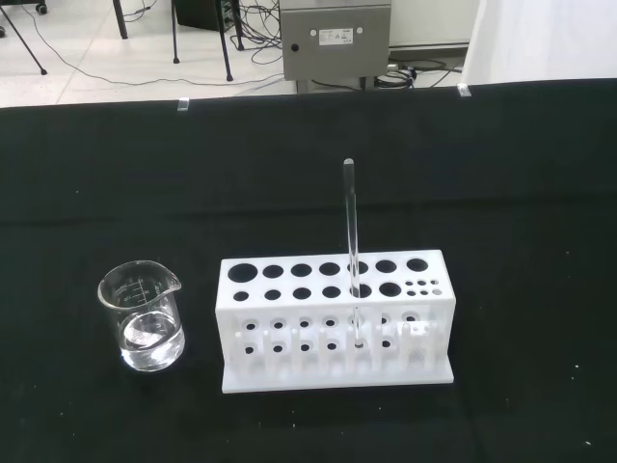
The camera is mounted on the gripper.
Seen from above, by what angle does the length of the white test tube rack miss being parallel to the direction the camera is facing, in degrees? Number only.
90

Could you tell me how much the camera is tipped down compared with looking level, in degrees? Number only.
40

